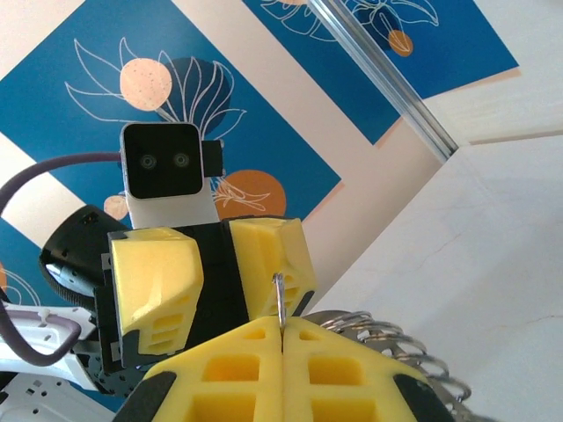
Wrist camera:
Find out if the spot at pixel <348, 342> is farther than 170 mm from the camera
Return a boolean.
false

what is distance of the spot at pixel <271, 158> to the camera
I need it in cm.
75.4 cm

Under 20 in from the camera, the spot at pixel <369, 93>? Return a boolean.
false

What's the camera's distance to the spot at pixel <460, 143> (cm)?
79.3 cm

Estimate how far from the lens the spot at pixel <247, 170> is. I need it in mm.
746 mm

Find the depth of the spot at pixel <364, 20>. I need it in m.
0.710 m

